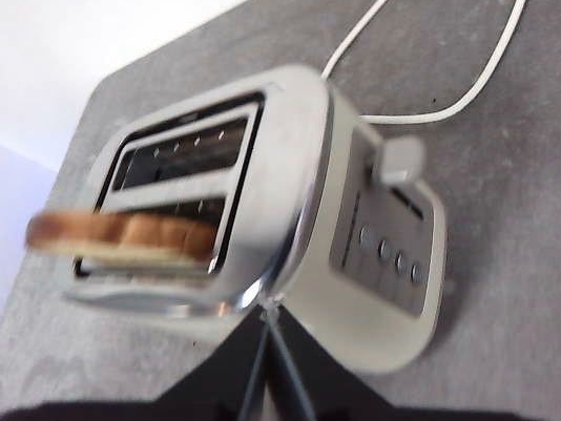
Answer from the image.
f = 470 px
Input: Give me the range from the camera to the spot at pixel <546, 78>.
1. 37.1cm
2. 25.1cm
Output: 1. 37.1cm
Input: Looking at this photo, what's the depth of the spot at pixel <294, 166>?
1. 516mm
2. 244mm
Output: 2. 244mm
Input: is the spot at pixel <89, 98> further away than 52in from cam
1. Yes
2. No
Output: 2. No
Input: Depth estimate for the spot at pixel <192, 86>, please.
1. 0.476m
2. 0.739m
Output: 2. 0.739m
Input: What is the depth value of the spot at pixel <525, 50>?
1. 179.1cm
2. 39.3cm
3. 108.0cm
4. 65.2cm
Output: 2. 39.3cm
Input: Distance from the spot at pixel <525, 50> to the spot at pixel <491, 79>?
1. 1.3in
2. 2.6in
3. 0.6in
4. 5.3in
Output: 1. 1.3in
